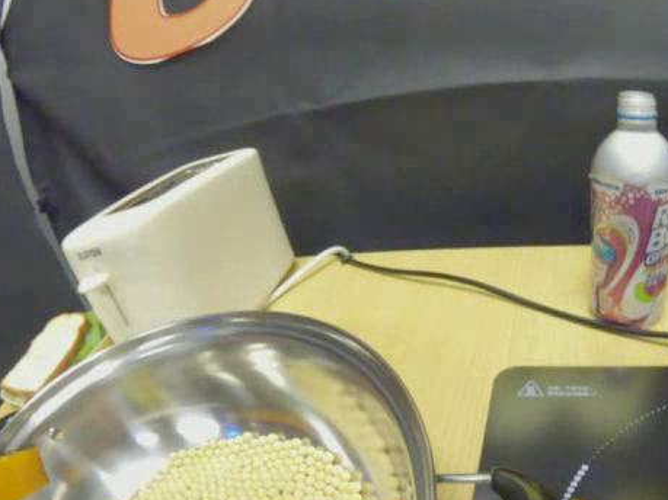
From the camera's viewpoint, the farther of point <601, 460> and point <360, 92> is point <360, 92>.
From the camera's viewpoint, the farther of point <99, 244> and point <427, 400> is point <99, 244>.
From the camera's viewpoint, the farther of point <427, 451> and point <175, 327> is point <175, 327>.
The distance between the camera and point <405, 147> comes out to 60.5 centimeters.
Point <405, 147> and point <601, 460> are 51.3 centimeters apart.
Straight-line distance, point <99, 244> to point <427, 400>: 29.9 centimeters.
